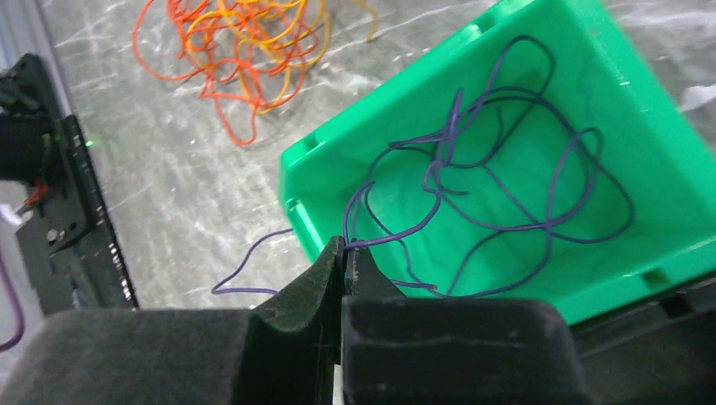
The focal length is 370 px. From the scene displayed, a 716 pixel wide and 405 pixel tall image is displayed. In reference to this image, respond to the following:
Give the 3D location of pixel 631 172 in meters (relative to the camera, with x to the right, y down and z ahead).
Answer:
(0.118, -0.012, 0.159)

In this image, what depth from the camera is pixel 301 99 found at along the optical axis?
26.5cm

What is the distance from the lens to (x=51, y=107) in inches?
14.11

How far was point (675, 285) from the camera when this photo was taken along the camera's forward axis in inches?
4.81

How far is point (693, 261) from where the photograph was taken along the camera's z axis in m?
0.120

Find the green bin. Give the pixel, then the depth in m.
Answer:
[650, 110], 0.124 m

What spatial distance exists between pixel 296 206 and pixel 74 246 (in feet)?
0.924

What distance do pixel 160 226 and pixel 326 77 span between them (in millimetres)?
193

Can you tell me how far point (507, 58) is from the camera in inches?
6.51

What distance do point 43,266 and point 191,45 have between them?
0.887 ft

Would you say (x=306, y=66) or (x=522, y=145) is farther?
(x=306, y=66)

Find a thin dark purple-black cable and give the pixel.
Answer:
[508, 193]

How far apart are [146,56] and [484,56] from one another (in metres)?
0.304

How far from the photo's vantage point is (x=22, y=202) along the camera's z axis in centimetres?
38.6

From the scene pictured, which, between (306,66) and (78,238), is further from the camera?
(78,238)

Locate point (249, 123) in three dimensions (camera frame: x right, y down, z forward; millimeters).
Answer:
(-88, -59, 281)

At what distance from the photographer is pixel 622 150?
15.5 centimetres

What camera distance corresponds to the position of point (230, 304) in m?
0.286

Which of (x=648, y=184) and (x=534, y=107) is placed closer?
(x=648, y=184)
